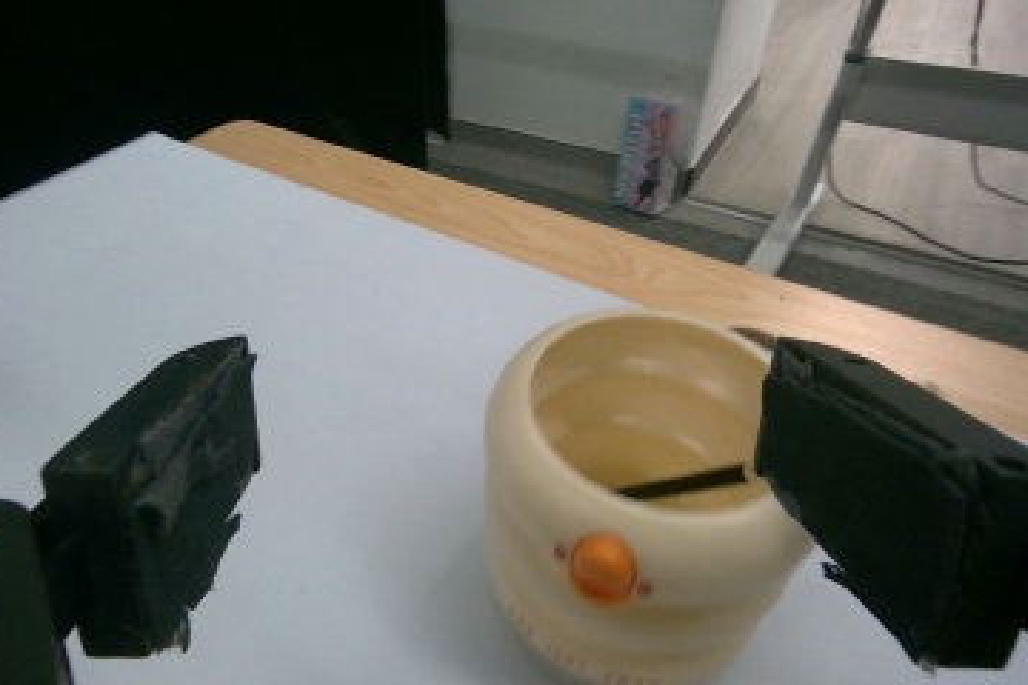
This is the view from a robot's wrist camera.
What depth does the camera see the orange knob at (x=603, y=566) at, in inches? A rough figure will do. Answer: Approximately 6 inches.
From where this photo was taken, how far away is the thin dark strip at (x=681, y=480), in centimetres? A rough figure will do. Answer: It's about 24 centimetres away.
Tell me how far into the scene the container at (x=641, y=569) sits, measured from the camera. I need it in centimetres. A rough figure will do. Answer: Depth: 15 centimetres.
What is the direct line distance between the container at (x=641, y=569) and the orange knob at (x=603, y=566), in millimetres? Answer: Around 9 millimetres.
